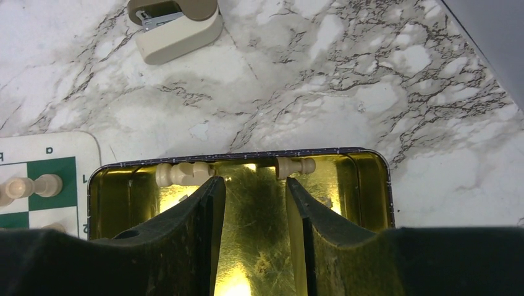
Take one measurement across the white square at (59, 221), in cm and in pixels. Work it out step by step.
True size ≈ 3.6 cm
Opposite edges: (29, 221), (77, 221)
Size in pixels = 77 - 29 = 48 px
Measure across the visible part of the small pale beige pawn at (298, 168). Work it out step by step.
True size ≈ 2.9 cm
Opposite edges: (275, 168), (315, 168)
Size in pixels = 315 - 275 = 40 px
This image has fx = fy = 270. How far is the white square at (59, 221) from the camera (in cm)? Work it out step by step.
Depth = focal length * true size / size in pixels = 270 * 3.6 / 48 = 20.2 cm
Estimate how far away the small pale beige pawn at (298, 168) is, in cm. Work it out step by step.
Depth = focal length * true size / size in pixels = 270 * 2.9 / 40 = 19.6 cm
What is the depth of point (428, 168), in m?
0.204
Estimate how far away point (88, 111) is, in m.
0.206
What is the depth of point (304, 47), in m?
0.210
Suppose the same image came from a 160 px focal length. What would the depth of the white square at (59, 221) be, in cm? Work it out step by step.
Depth = focal length * true size / size in pixels = 160 * 3.6 / 48 = 12.0 cm
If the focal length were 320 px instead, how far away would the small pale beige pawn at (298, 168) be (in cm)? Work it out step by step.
Depth = focal length * true size / size in pixels = 320 * 2.9 / 40 = 23.2 cm
